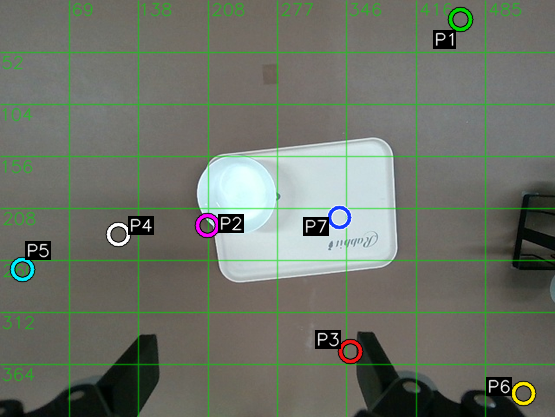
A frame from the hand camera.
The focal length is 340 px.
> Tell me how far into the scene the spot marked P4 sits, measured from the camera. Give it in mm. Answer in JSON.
{"estimate_mm": 573}
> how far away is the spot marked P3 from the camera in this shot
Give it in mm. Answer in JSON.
{"estimate_mm": 614}
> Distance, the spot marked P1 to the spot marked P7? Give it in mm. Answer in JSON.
{"estimate_mm": 355}
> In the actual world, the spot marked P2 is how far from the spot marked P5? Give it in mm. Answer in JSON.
{"estimate_mm": 340}
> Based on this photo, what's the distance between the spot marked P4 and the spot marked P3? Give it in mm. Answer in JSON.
{"estimate_mm": 462}
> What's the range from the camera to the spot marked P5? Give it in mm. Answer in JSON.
{"estimate_mm": 585}
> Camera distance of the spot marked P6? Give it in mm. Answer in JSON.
{"estimate_mm": 631}
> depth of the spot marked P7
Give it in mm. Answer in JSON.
{"estimate_mm": 566}
